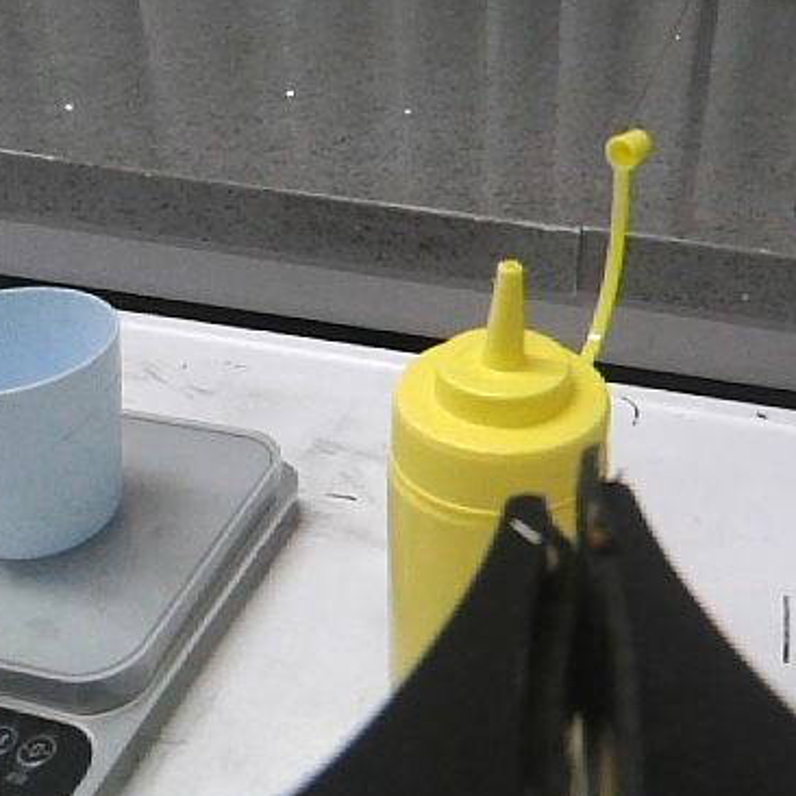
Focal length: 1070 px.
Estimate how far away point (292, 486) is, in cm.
47.9
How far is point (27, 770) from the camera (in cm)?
34.8
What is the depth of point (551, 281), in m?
0.58
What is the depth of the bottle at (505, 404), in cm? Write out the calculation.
Real span ~ 5.9 cm
Edge pixels: (397, 389), (608, 419)
Span in the image = sqrt((608 - 397)**2 + (419 - 389)**2) = 213 px
Depth = focal length * real span / span in the image = 1070 * 5.9 / 213 = 29.6 cm
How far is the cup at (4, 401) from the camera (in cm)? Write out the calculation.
Real span ~ 10.0 cm
Edge pixels: (1, 293), (10, 558)
Span in the image = sqrt((10 - 1)**2 + (558 - 293)**2) = 265 px
Depth = focal length * real span / span in the image = 1070 * 10.0 / 265 = 40.4 cm
